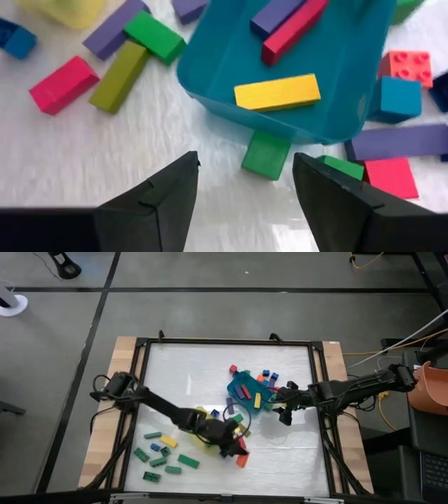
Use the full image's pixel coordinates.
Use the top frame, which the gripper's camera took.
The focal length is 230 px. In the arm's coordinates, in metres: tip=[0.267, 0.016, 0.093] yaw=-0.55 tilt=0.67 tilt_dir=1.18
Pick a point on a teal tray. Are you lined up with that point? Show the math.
Teal tray: at (336, 91)
Going straight down, the gripper lands at: (250, 179)
Offset right in the image ≈ 0.081 m
Offset up in the image ≈ 0.078 m
Image right, in the arm's axes = (cos(yaw), sin(yaw)) = (cos(-0.55), sin(-0.55)) = (0.853, -0.523)
Image up, in the arm's axes = (-sin(yaw), cos(yaw)) = (0.523, 0.853)
Move = offset right × image right + offset up × image up = 0.081 × (0.853, -0.523) + 0.078 × (0.523, 0.853) = (0.110, 0.024) m
New position = tip + move = (0.267, 0.016) + (0.110, 0.024) = (0.377, 0.040) m
Length of the move = √(0.110² + 0.024²) = 0.113 m
Lined up (within 0.02 m)? 0.113 ≥ 0.02, so no
